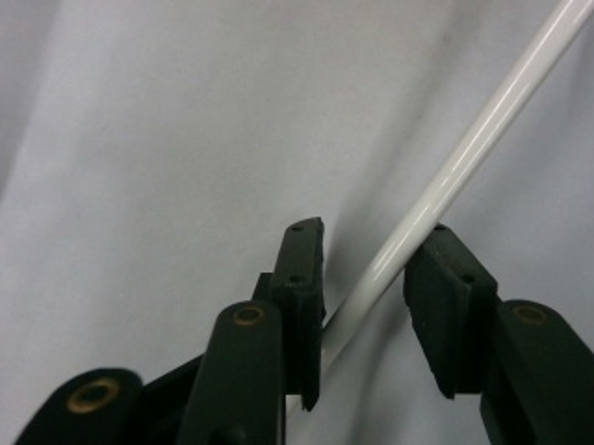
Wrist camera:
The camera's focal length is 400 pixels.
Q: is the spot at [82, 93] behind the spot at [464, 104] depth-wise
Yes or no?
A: yes
